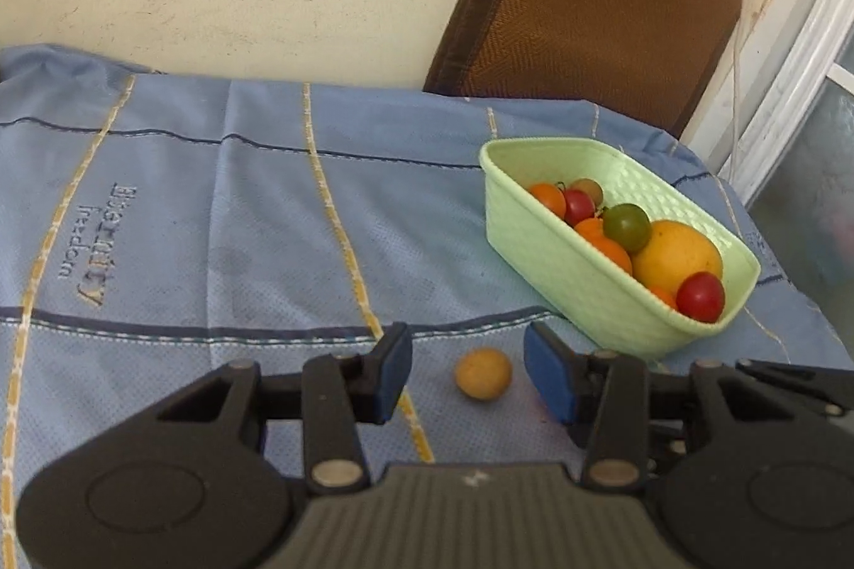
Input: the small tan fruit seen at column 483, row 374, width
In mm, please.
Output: 25 millimetres
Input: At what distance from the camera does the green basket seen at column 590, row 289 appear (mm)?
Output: 230 millimetres
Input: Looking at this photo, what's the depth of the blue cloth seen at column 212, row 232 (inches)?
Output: 8.1 inches
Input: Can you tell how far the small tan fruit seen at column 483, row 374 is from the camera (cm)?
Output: 18.1 centimetres
